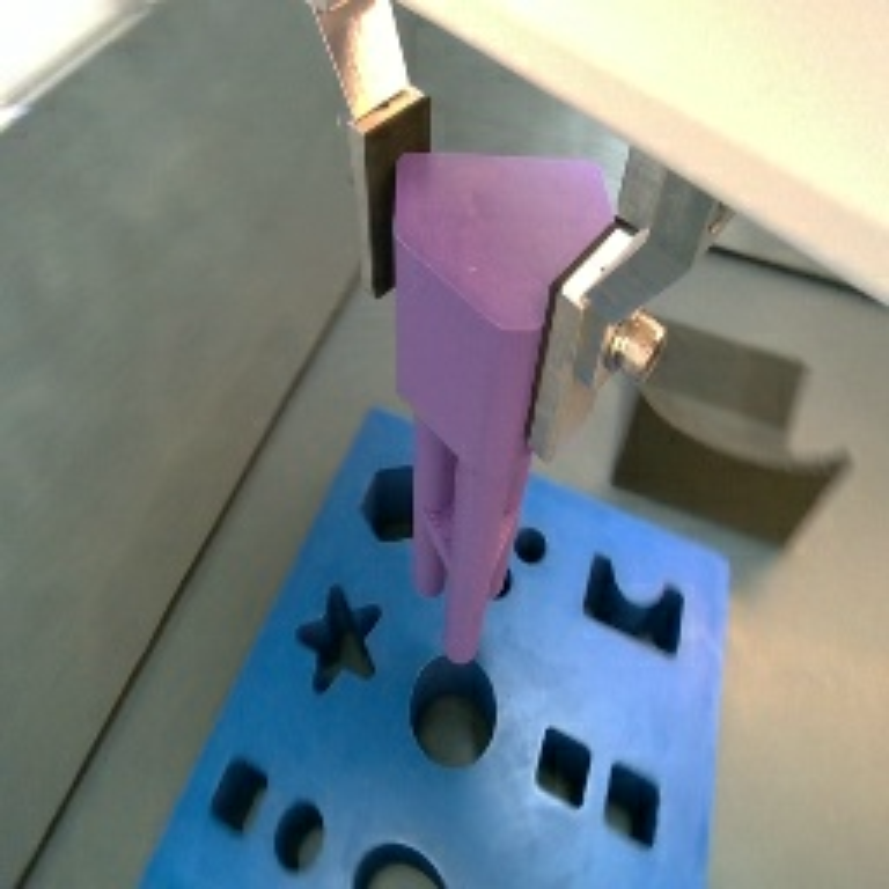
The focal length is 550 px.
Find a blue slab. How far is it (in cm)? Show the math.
Location: (599, 675)
Opposite edges: (254, 645), (707, 832)
Apparent span = √((707 − 254)² + (832 − 645)²) = 490 px
Actual span ≈ 22.5 cm
Distance = focal length × actual span ÷ apparent span = 550 × 22.5 ÷ 490 = 25.3 cm
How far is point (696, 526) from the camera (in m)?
0.37
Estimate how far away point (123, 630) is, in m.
0.32
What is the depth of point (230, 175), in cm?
35.6
